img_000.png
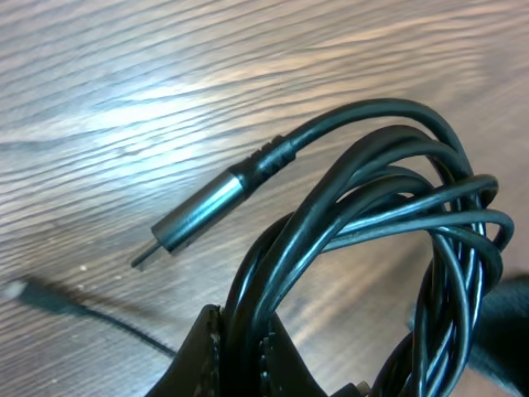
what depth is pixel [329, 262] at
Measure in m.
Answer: 0.258
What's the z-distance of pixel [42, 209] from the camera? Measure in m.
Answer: 0.189
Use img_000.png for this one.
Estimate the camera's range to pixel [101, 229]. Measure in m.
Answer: 0.200
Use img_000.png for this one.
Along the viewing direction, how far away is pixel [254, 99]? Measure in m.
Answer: 0.241
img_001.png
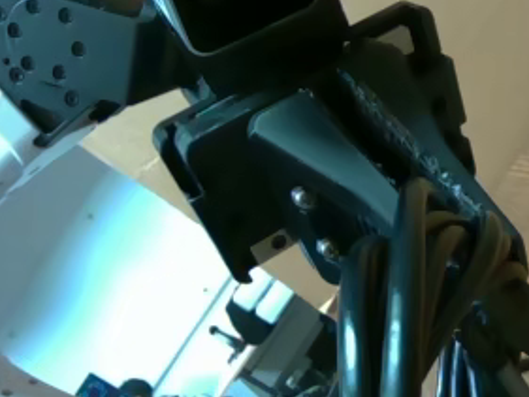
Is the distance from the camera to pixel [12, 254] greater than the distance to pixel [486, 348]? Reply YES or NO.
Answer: YES
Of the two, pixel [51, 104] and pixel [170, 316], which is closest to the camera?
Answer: pixel [51, 104]
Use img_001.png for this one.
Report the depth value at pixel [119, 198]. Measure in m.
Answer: 3.649
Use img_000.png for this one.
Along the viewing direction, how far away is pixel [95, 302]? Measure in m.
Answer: 0.197
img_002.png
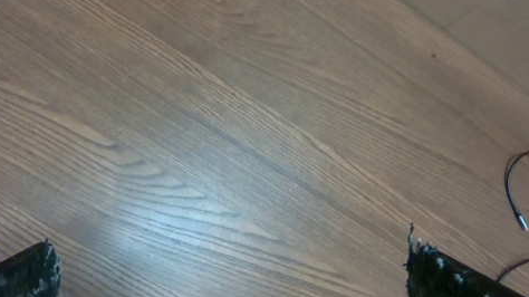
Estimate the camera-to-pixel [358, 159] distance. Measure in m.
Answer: 0.588
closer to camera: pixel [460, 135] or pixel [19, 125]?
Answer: pixel [19, 125]
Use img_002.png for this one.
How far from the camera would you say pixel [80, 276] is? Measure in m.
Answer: 0.396
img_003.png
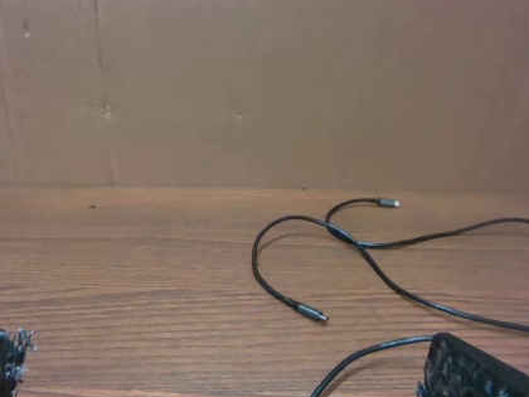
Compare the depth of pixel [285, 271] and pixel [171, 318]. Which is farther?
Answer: pixel [285, 271]
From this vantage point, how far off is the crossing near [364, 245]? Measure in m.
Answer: 0.494
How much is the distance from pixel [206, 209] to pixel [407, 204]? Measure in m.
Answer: 0.288
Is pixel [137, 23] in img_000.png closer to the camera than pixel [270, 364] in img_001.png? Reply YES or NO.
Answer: YES
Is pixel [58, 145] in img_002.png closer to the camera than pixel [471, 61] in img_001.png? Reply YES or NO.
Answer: YES
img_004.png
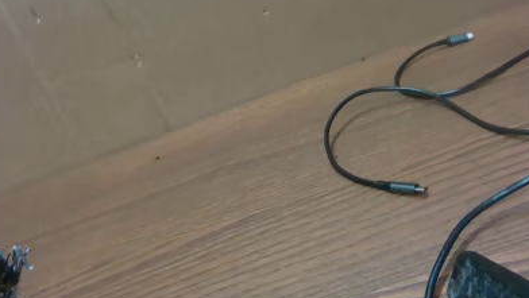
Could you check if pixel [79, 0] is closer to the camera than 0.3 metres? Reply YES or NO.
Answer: NO
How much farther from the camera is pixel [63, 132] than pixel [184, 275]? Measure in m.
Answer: 0.269
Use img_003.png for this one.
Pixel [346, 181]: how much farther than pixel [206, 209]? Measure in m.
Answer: 0.088
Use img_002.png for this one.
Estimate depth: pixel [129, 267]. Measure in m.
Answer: 0.419
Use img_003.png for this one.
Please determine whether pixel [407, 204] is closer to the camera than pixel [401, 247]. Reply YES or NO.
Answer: NO
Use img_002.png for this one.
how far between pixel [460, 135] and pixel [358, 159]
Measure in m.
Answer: 0.240
